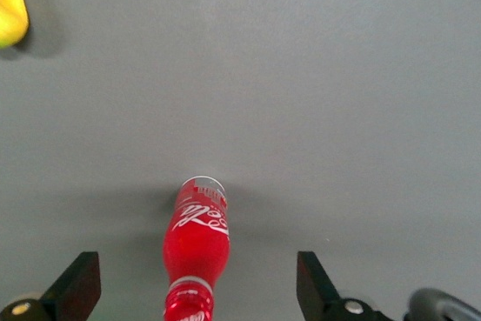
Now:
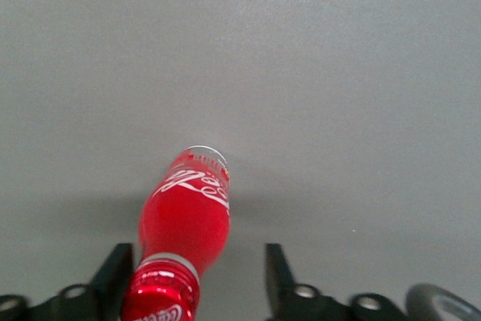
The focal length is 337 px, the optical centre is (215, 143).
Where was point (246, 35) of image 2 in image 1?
[237, 84]
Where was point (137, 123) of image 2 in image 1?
[150, 158]
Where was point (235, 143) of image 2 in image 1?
[231, 171]
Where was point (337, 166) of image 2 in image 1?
[316, 188]
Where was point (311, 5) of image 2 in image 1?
[290, 59]
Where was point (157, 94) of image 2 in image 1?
[166, 134]
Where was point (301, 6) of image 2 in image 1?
[282, 60]
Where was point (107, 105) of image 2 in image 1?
[124, 144]
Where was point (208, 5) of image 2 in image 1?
[205, 61]
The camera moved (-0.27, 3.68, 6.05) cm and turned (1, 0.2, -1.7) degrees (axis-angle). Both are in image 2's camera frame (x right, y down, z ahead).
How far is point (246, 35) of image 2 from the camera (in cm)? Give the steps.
Match in image 1: (237, 84)
Lens distortion: small
With the camera's turn undone = (237, 84) rotated by (-1, -0.2, 1.7) degrees = (237, 91)
Disparity in y = 91 - 35 = 56 px
Pixels from centre = 91 - 143 = -52 px
Depth = (focal length * move down - pixels from centre * move ahead) / disparity = (337 * 3.68 - (-52) * 6.05) / 56 = (1240.16 - (-314.6)) / 56 = 1554.76 / 56 = 27.8 cm
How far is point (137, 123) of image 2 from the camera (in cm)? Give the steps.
Match in image 1: (150, 158)
Lens distortion: small
With the camera's turn undone = (150, 158) rotated by (-1, -0.2, 1.7) degrees = (148, 162)
Disparity in y = 162 - 123 = 39 px
Pixels from centre = 162 - 143 = 19 px
Depth = (focal length * move down - pixels from centre * move ahead) / disparity = (337 * 3.68 - 19 * 6.05) / 39 = (1240.16 - 114.95) / 39 = 1125.21 / 39 = 28.9 cm
